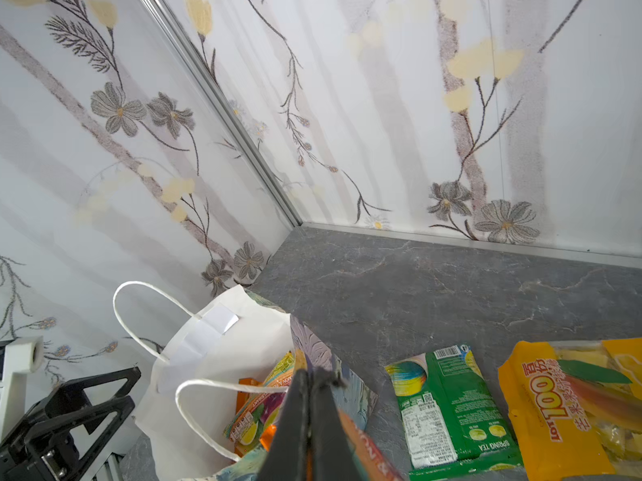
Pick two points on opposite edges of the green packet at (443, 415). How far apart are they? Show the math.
Actual span ~ 12.0 cm
Edges: (403, 424), (495, 404)
Span in the image = sqrt((495 - 403)**2 + (424 - 404)**2) = 94 px
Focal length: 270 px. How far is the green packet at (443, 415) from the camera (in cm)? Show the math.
Distance from the camera = focal length * actual span / span in the image = 270 * 12.0 / 94 = 34.5 cm
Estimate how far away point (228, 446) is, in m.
0.37
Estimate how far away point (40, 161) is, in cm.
50.9
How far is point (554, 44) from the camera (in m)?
0.33
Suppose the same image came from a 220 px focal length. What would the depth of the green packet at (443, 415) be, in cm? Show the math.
Distance from the camera = focal length * actual span / span in the image = 220 * 12.0 / 94 = 28.1 cm
